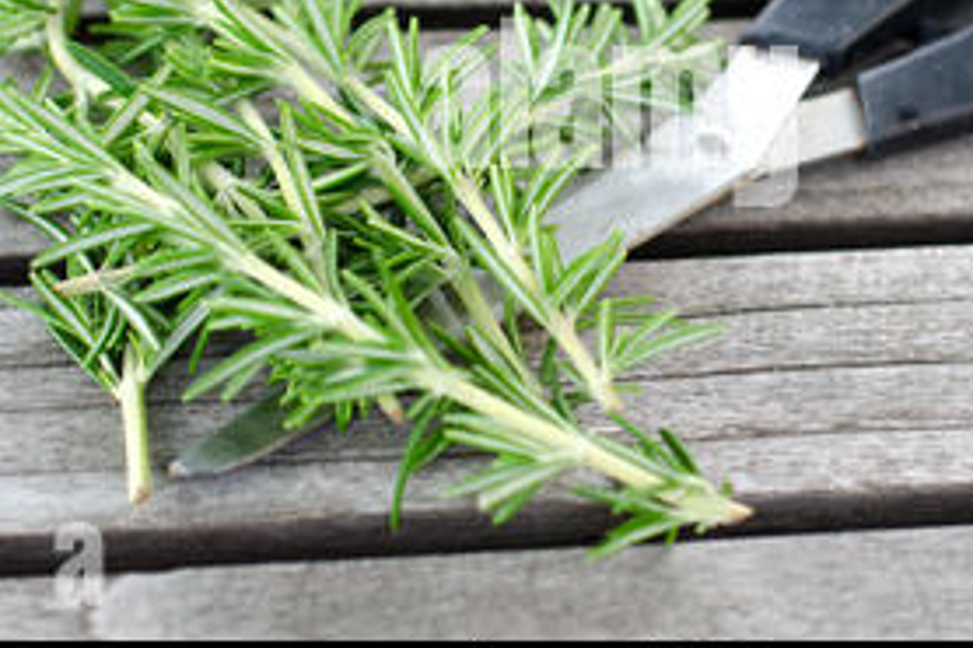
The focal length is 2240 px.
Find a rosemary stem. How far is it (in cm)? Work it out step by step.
Location: (589, 453)
Edges: (425, 376), (743, 520)
Size in the image = √((743 - 425)² + (520 - 376)²) = 349 px
Actual size ≈ 4.5 cm
Depth = focal length × actual size / size in the image = 2240 × 4.5 / 349 = 28.9 cm
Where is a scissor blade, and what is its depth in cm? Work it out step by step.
Location: (607, 208)
Edges: (180, 474), (810, 75)
Size in the image = √((810 - 180)² + (474 - 75)²) = 746 px
Actual size ≈ 10.8 cm
Depth = focal length × actual size / size in the image = 2240 × 10.8 / 746 = 32.4 cm
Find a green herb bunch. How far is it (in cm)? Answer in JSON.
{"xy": [306, 162], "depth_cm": 30.4}
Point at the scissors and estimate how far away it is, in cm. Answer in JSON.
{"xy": [964, 8], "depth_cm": 35.5}
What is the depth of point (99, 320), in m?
0.305
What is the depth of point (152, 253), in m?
0.298
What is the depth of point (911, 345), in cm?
32.1
